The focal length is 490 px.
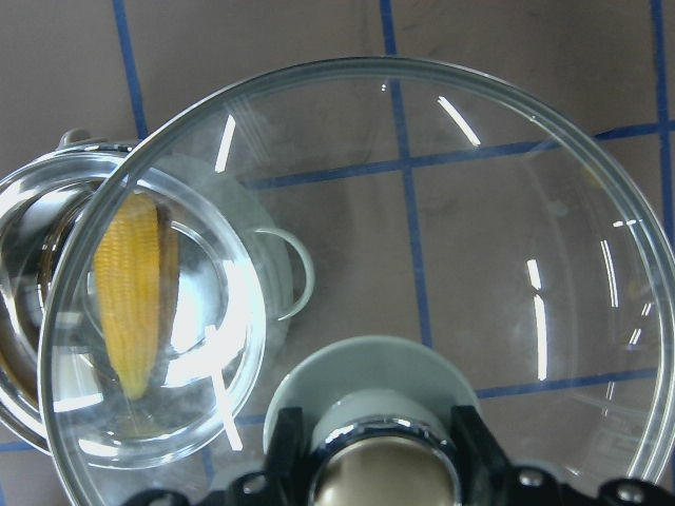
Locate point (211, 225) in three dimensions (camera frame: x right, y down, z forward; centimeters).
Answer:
(-9.6, -1.8, 35.3)

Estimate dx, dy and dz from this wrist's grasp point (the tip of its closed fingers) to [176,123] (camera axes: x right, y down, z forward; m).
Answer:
(-0.072, -0.106, 0.020)

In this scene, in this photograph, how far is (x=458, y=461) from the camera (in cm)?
13.3

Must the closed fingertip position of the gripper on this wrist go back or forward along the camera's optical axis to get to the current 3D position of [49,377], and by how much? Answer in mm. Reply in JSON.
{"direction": "forward", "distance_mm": 24}

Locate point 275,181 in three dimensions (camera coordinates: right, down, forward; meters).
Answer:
(-0.064, -0.064, 0.457)

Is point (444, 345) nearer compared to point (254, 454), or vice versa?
point (254, 454)

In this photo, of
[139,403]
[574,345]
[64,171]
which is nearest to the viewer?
[64,171]

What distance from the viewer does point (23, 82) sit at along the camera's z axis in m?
0.459

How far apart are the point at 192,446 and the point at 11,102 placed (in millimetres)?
366

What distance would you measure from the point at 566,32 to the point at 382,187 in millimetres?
214

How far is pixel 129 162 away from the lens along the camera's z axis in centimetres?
18.1

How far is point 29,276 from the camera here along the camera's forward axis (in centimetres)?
40.1

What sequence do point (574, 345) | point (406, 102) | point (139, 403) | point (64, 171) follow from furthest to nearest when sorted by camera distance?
1. point (574, 345)
2. point (406, 102)
3. point (139, 403)
4. point (64, 171)

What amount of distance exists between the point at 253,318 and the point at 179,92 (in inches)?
9.17

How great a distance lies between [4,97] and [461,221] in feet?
1.482

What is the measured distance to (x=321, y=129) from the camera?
0.448 metres

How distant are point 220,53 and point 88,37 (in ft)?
0.411

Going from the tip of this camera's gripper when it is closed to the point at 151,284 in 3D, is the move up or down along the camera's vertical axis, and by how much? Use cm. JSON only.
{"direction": "up", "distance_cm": 3.5}

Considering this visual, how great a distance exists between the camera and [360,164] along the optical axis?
18.05 inches

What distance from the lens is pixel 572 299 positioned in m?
0.456

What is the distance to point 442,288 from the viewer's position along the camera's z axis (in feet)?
1.561

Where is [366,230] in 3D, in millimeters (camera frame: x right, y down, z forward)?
(22, -19, 469)

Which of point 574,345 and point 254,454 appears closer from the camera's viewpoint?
point 254,454

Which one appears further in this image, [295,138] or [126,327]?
[295,138]

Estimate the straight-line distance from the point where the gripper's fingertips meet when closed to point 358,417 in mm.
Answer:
30

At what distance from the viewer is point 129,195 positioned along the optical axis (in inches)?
7.30

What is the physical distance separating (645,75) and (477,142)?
0.531ft
